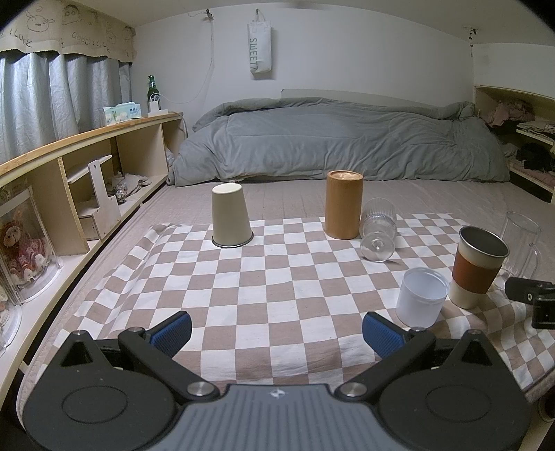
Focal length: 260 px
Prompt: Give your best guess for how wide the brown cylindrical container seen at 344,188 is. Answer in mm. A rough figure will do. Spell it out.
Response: Sixty-eight millimetres.

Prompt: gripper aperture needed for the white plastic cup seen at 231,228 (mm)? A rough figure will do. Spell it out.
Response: Sixty-eight millimetres.

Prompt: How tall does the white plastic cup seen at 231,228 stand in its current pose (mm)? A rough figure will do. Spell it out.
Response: One hundred one millimetres.

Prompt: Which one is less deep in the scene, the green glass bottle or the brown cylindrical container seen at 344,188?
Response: The brown cylindrical container.

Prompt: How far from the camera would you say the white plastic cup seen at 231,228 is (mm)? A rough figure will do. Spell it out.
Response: Four hundred seventy-seven millimetres.

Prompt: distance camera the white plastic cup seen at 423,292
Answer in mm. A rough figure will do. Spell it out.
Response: Three hundred sixteen millimetres.

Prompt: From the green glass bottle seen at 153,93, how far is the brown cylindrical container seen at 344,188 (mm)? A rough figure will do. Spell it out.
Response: One thousand two hundred sixty-one millimetres.

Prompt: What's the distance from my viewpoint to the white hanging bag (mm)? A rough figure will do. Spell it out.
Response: Nine hundred sixty-four millimetres.

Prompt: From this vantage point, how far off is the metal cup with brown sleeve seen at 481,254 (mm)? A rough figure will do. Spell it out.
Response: Two hundred fifty-three millimetres.

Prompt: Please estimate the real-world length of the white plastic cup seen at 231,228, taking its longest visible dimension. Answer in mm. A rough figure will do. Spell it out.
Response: One hundred twenty millimetres.

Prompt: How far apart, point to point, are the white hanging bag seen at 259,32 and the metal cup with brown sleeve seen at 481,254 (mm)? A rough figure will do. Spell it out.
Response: One thousand three hundred eighty-one millimetres.

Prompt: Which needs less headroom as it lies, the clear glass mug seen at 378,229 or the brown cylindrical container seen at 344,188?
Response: The clear glass mug.

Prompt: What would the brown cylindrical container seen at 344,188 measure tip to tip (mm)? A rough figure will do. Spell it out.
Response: One hundred thirty-five millimetres.

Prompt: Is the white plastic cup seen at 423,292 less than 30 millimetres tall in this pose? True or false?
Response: False.

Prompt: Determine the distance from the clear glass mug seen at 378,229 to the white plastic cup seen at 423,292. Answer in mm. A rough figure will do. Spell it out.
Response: One hundred fifty-four millimetres.

